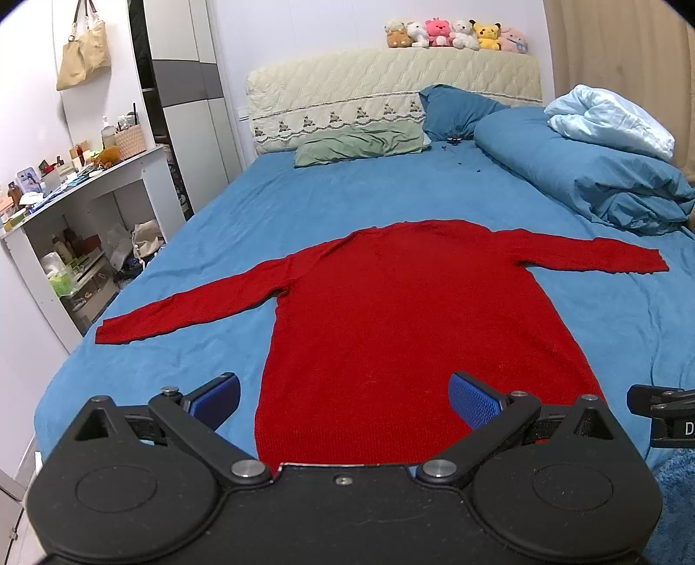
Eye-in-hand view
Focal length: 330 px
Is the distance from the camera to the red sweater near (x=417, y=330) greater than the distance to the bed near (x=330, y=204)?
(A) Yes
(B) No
(B) No
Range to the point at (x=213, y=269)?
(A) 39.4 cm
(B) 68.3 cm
(B) 68.3 cm
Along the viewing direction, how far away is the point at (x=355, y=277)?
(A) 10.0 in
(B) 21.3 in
(B) 21.3 in
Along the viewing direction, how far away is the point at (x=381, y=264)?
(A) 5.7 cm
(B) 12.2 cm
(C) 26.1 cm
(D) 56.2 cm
(D) 56.2 cm
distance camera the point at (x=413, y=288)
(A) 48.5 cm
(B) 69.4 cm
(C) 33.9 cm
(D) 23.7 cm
(A) 48.5 cm
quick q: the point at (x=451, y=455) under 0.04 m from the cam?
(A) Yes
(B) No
(B) No
